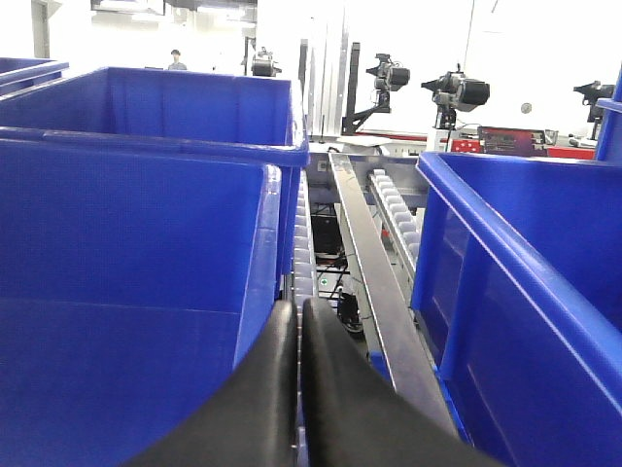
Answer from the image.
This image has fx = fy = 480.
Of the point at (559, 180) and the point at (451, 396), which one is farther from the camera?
The point at (559, 180) is the more distant one.
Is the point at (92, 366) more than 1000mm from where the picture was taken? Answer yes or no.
no
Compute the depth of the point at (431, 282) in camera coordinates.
I'd estimate 480mm.
